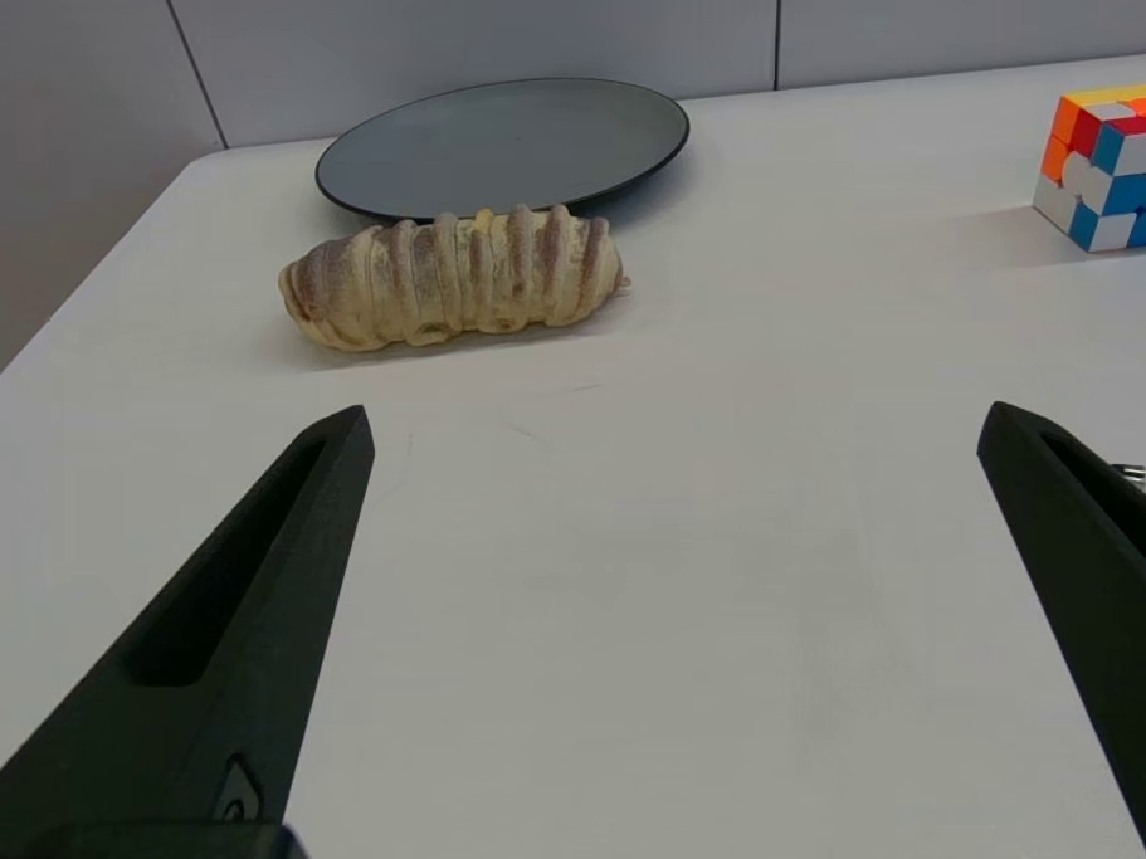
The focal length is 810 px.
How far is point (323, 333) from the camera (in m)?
0.354
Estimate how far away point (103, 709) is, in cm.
6.9
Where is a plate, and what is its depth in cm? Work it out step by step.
Position in the image: (539, 142)
Opposite edges: (317, 167), (689, 127)
Apparent span = sqrt((689 - 317)^2 + (167 - 127)^2) = 374 px
Real span: about 22.0 cm
Distance = focal length * real span / apparent span = 810 * 22.0 / 374 = 47.6 cm
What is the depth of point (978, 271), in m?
0.377
